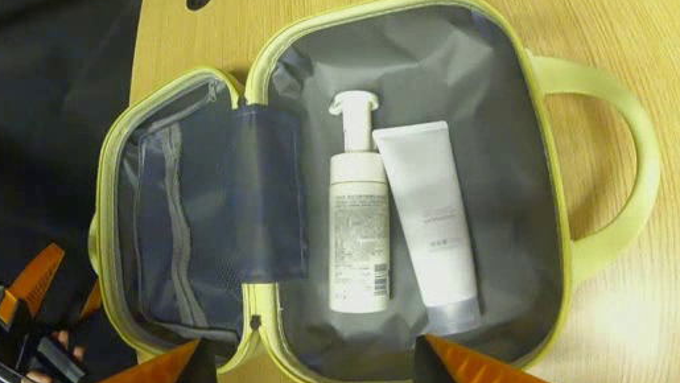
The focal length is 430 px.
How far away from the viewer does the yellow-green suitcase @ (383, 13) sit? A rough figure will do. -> ~29cm
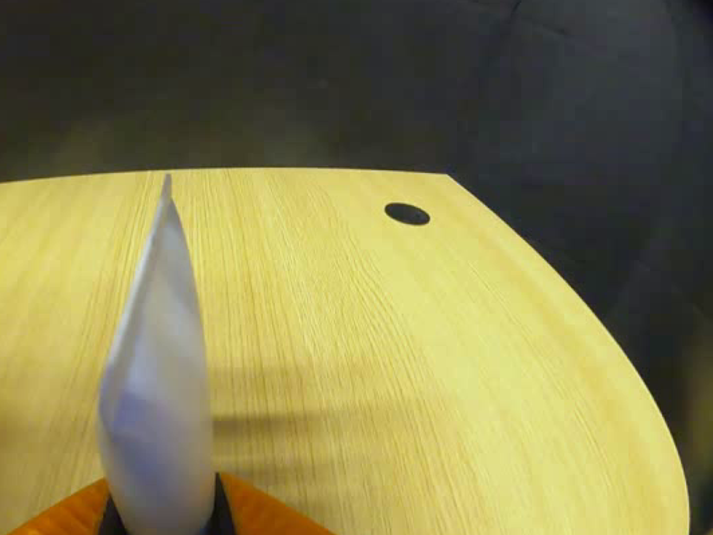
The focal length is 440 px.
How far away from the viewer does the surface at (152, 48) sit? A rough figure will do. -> ~39cm
